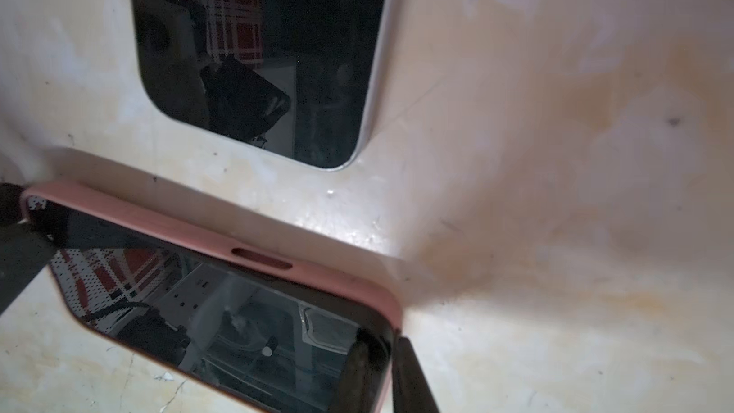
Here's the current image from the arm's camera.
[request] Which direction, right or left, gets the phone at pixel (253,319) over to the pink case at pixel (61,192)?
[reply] left
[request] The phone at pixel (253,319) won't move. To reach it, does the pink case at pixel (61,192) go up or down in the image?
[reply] down
